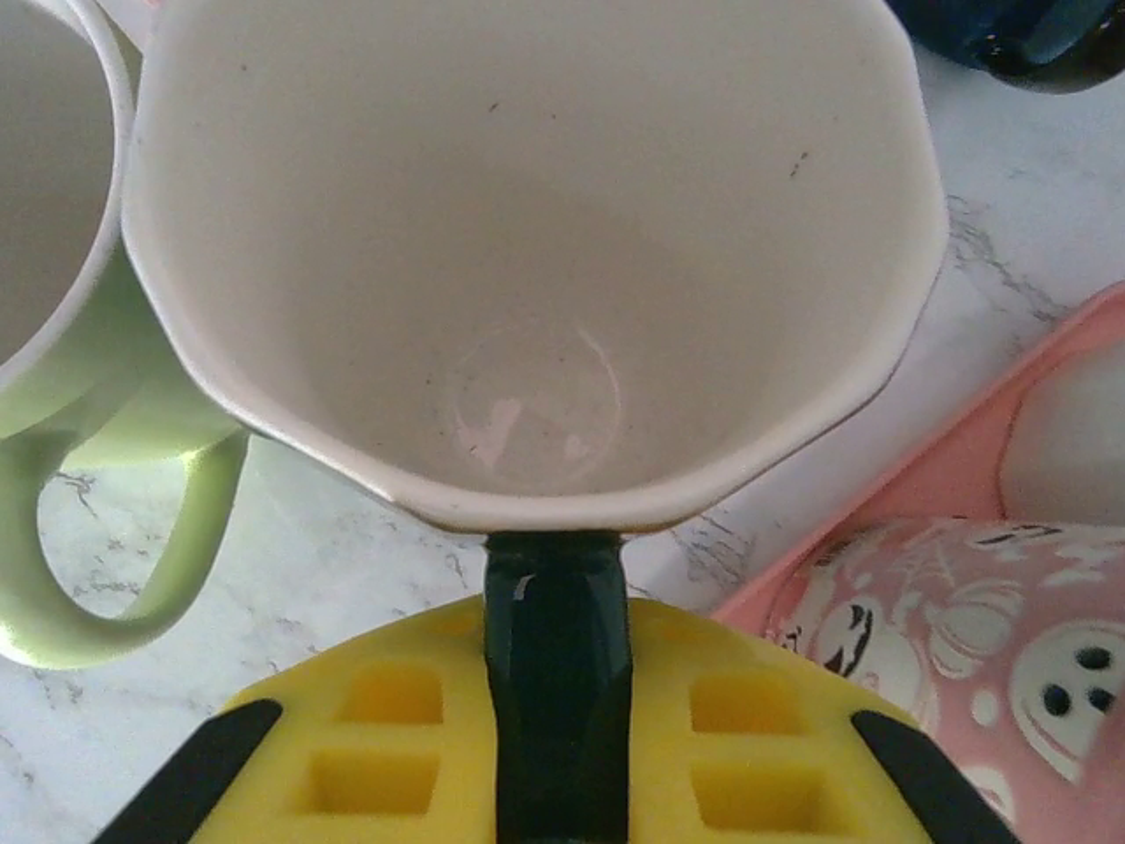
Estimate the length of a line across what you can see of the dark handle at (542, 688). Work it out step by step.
Physical span ≈ 1.4 cm
Edges: (491, 688), (630, 688)
Span in pixels = 630 - 491 = 139 px
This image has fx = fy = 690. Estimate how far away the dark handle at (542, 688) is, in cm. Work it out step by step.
Distance = focal length * physical span / span in pixels = 690 * 1.4 / 139 = 6.9 cm
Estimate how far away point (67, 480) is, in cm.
18.9
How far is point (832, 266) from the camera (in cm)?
8.0
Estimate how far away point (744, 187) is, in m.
0.095
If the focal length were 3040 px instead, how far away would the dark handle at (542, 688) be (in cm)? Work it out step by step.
Distance = focal length * physical span / span in pixels = 3040 * 1.4 / 139 = 30.6 cm
